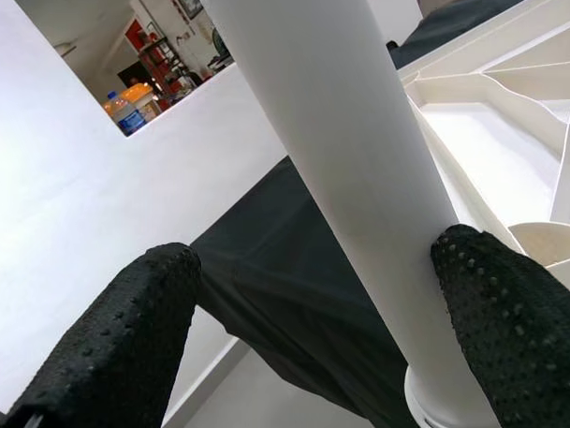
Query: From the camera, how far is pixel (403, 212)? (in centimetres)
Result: About 9.9 cm.
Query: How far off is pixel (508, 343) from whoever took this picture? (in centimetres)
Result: About 6.8 cm.
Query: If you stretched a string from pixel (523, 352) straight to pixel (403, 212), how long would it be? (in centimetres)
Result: About 4.3 cm.
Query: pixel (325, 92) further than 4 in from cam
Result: No.
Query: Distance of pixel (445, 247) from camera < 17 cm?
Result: Yes.
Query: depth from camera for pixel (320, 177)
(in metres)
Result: About 0.099 m.
